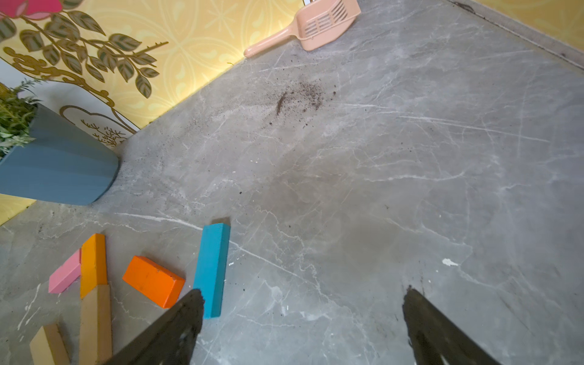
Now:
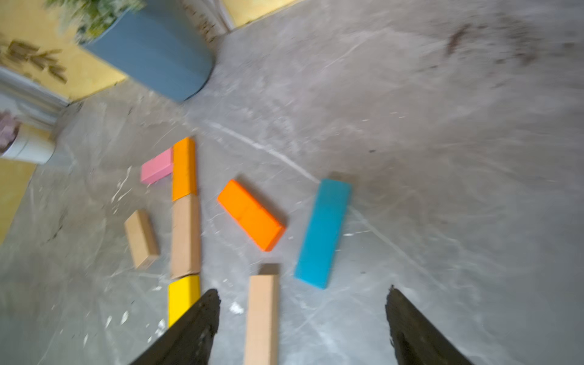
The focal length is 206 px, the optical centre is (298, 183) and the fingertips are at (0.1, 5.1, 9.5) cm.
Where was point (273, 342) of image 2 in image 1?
out of view
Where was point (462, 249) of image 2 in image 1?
[302, 240]
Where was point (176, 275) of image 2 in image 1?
out of view
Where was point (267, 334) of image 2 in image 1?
out of view
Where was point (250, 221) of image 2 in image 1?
[150, 287]
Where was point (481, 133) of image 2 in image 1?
[301, 157]
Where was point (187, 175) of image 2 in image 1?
[95, 269]
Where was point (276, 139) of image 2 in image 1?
[172, 208]
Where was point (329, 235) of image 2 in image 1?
[213, 271]
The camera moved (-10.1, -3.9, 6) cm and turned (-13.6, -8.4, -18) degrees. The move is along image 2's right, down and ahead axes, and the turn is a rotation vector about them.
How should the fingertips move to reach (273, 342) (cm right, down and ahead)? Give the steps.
Match in image 1: out of view, so can't triangulate
Depth ≈ 17.7 cm
Right of the camera ≈ -2.2 cm
Down from the camera ≈ 12.8 cm
From the fingertips = (right, down, depth) − fingertips = (-2.2, 12.8, 17.7) − (0.1, 5.1, 9.5) = (-2.3, 7.7, 8.2) cm
If I closed now, would that point be between the fingertips? no
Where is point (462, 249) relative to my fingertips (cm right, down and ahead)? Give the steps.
Match in image 1: (302, 240)
Lens distortion: small
With the camera's turn undone = (302, 240) rotated by (13.6, 8.4, 18) degrees = (322, 194)
Disparity in x = 322 − 462 = -140 px
Pixels from centre = 322 − 298 = 24 px
Depth = (focal length × move right − pixels from centre × move ahead) / disparity = (206 × (-10.1) − 24 × 6) / (-140) = (-2080.6 − 144) / (-140) = -2224.6 / (-140) = 15.9 cm
Right of the camera ≈ 12.7 cm
Down from the camera ≈ 4.7 cm
From the fingertips = (right, down, depth) − fingertips = (12.7, 4.7, 15.9) − (0.1, 5.1, 9.5) = (12.6, -0.4, 6.4) cm
If I closed now, would that point be between the fingertips? no
